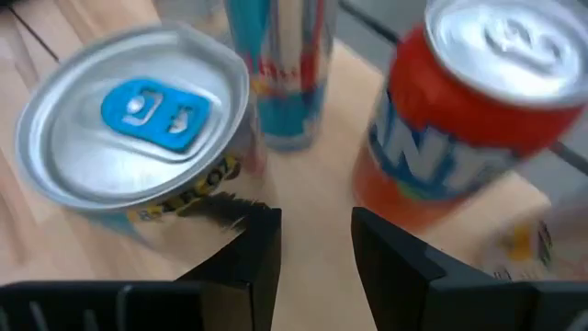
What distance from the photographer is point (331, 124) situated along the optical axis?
0.758 feet

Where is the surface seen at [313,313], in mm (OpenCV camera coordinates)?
(13, 85, 171)

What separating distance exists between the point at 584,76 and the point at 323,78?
110 mm

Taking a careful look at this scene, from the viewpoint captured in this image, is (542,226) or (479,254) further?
(479,254)

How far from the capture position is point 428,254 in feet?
0.23

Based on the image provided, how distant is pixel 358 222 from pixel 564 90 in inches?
2.78

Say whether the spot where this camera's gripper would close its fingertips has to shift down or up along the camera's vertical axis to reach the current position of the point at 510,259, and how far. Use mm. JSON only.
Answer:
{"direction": "down", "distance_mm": 29}

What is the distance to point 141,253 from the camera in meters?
0.23

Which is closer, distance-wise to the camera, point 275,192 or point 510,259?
point 510,259

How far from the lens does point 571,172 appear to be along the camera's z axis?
47.17 inches

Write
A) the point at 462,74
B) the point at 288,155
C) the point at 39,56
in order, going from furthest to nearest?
the point at 39,56 > the point at 288,155 > the point at 462,74

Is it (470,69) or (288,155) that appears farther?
(288,155)

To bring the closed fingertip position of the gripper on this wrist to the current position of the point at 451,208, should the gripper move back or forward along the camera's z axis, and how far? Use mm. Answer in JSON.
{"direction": "forward", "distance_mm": 35}

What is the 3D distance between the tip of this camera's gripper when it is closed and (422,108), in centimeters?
5.1

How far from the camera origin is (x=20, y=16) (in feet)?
1.20

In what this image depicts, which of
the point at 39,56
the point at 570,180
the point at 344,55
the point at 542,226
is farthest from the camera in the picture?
the point at 570,180

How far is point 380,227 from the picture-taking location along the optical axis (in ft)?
0.28

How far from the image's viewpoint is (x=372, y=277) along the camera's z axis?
86mm

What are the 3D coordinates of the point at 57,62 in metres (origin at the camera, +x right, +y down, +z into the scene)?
(-0.260, -0.116, 0.328)

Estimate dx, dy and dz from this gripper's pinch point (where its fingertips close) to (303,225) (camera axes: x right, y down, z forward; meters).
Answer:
(-0.003, 0.020, 0.086)

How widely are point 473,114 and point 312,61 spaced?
0.08 m

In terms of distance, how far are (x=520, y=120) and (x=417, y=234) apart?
11.9cm

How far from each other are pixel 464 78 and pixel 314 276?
0.14 meters

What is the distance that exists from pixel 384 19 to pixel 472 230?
173.0cm

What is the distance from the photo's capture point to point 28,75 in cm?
32.0

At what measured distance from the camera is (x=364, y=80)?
9.87 inches

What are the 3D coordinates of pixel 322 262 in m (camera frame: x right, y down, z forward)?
(0.019, 0.059, 0.185)
